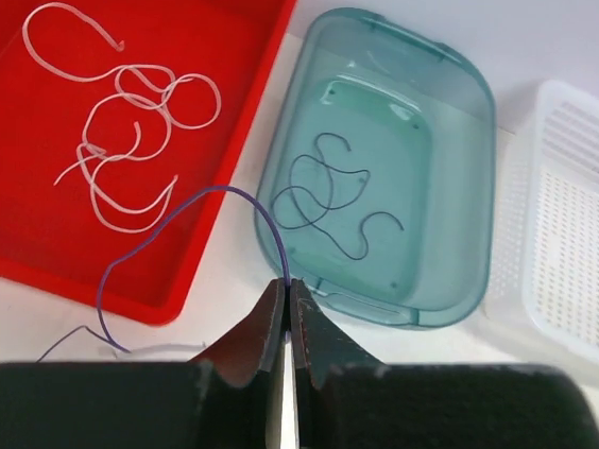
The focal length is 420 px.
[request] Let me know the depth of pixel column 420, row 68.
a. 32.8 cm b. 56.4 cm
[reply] b
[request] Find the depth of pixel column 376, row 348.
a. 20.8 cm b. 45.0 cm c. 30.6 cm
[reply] b
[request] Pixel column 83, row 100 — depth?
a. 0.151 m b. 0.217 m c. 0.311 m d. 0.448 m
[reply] d
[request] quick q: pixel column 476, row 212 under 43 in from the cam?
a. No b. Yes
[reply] b
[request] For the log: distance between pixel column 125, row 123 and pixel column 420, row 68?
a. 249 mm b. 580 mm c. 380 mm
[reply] c
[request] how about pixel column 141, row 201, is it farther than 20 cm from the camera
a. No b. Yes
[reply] b
